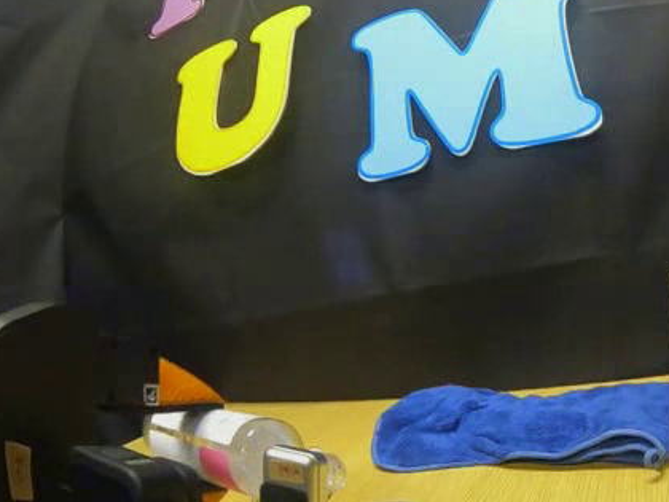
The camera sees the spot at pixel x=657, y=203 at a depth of 0.536m.
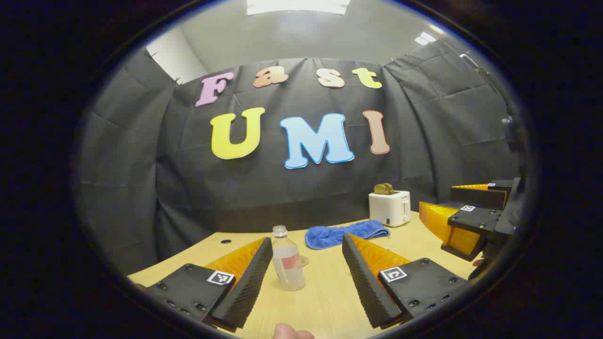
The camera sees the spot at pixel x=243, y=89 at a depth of 0.818m.
